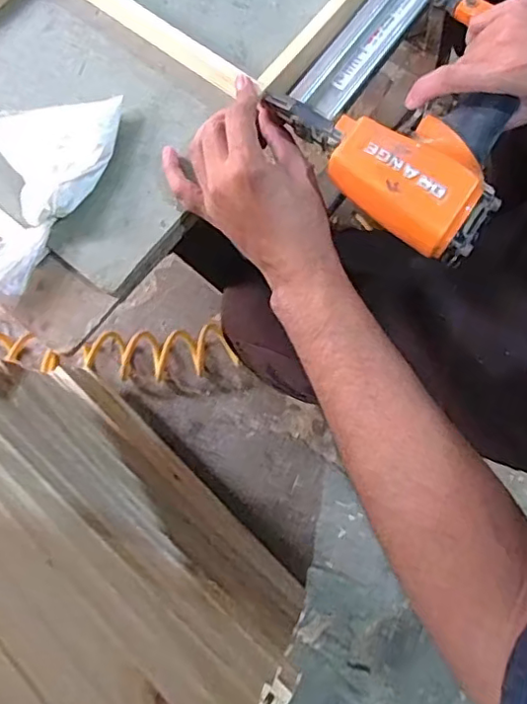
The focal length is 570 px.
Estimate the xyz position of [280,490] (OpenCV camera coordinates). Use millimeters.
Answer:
(34, 163, 836)

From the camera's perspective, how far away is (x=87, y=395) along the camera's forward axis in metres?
0.749

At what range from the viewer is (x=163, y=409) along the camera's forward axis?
87.4 centimetres

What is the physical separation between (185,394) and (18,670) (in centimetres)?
55.9

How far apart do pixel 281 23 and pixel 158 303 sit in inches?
20.48

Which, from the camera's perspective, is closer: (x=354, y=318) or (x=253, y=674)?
(x=354, y=318)

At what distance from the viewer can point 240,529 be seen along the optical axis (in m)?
0.770

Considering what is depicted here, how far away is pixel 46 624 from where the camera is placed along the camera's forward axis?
0.360m

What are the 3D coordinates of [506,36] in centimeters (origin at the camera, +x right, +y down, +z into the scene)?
(15.8, -20.4, 31.4)

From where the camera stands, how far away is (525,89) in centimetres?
32.0

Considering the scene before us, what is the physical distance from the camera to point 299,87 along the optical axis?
14.55 inches

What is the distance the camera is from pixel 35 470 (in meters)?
0.485

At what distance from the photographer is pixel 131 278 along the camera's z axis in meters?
0.412

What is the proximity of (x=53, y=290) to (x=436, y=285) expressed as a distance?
284 millimetres

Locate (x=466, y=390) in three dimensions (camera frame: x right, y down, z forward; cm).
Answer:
(15.9, 2.4, 44.6)

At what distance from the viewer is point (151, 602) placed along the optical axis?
0.452m

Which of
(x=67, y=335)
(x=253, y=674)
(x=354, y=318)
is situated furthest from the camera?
(x=253, y=674)

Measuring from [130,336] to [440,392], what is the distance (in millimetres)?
535

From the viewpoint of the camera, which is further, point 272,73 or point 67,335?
point 67,335

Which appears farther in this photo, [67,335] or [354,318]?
[67,335]

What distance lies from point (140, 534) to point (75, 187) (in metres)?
0.281

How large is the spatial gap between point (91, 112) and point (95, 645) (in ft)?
1.063

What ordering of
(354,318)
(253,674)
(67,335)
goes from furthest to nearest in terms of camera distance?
(253,674), (67,335), (354,318)
